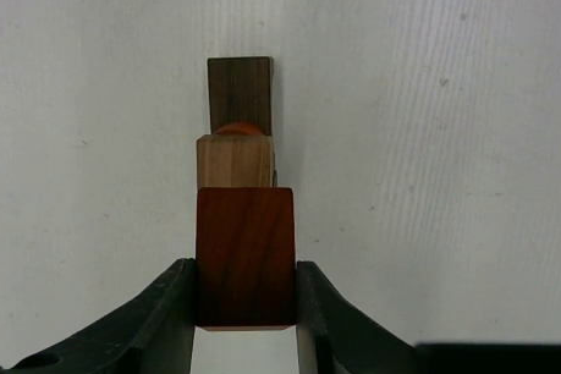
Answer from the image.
object width the tower (cm): 3.0
point-to-point distance the tower at (237, 152)–the cube at (245, 238) (cm): 5.5
nearest pick (the tower, the cube): cube
